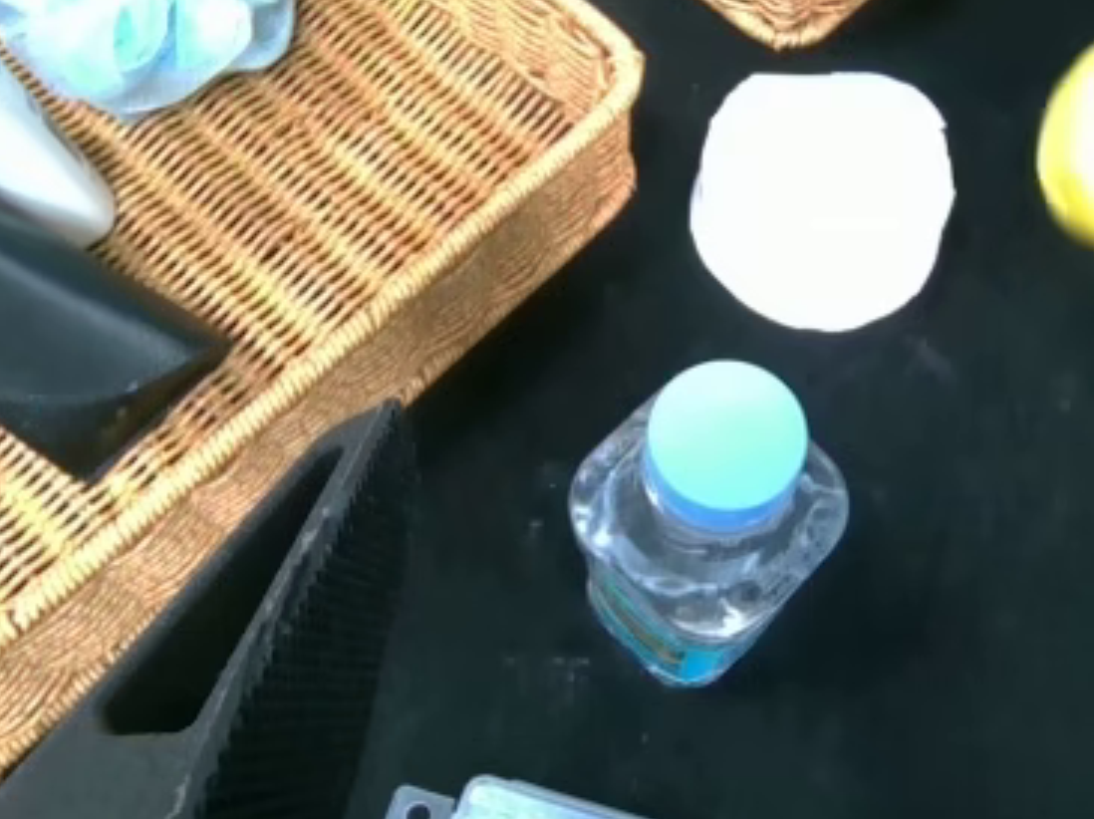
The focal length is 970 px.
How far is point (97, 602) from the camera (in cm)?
28.2
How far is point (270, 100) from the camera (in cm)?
37.6
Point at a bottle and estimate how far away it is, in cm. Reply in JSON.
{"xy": [706, 485], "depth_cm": 18.4}
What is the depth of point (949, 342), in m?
0.38
